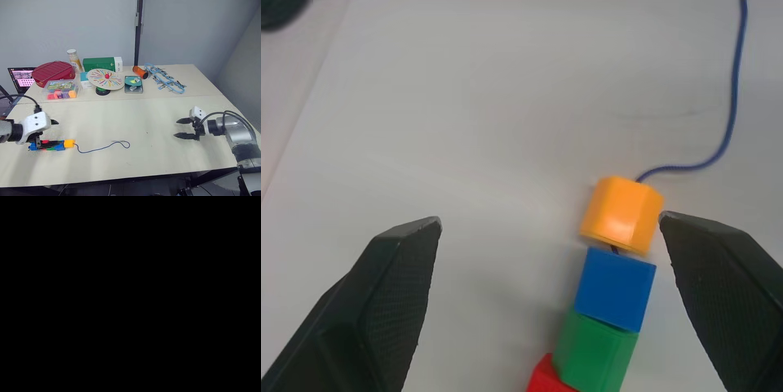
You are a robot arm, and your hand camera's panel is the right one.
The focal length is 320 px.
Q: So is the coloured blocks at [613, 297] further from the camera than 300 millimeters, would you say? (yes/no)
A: no
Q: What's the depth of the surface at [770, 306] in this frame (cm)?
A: 5.9 centimeters, roughly.
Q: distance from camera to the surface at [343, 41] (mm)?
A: It's roughly 320 millimeters from the lens.
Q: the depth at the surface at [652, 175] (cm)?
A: Roughly 19.4 centimeters.
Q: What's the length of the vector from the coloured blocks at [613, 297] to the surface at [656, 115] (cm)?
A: Just about 11.7 centimeters.
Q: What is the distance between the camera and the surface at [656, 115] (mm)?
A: I'd say 202 millimeters.
